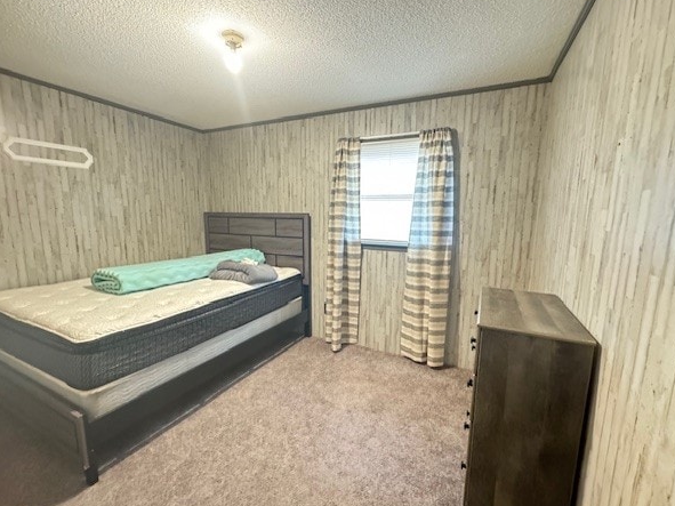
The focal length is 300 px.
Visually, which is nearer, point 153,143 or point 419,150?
point 419,150

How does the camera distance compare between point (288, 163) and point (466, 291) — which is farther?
point (288, 163)

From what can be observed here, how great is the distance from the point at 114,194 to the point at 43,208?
54 cm

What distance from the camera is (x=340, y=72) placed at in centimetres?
217

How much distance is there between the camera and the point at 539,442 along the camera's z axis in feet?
3.51

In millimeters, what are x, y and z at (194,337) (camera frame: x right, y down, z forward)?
(-964, 574, 2034)

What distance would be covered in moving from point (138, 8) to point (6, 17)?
75 centimetres

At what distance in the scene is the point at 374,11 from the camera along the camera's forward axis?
1.53 meters

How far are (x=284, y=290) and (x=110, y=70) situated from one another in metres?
2.16

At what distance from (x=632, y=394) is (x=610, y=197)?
0.65 m

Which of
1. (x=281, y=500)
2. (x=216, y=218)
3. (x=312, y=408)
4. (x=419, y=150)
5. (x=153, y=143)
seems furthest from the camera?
(x=216, y=218)

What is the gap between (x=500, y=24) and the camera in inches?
63.1

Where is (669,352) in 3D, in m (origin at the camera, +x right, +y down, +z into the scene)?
(0.72, 0.21, 0.63)

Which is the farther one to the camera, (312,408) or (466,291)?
(466,291)

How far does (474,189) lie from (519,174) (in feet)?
1.09

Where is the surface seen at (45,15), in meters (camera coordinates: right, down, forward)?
(-1.51, -1.23, 1.59)

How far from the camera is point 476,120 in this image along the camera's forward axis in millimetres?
2422

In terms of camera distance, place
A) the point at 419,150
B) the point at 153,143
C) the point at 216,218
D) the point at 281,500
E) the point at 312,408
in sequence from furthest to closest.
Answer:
the point at 216,218, the point at 153,143, the point at 419,150, the point at 312,408, the point at 281,500

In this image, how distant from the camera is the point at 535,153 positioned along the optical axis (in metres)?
2.28

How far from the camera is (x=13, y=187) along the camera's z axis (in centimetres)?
229

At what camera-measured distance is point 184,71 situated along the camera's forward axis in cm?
216

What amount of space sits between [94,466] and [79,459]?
12 centimetres

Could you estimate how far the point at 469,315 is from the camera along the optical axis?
2.62 m
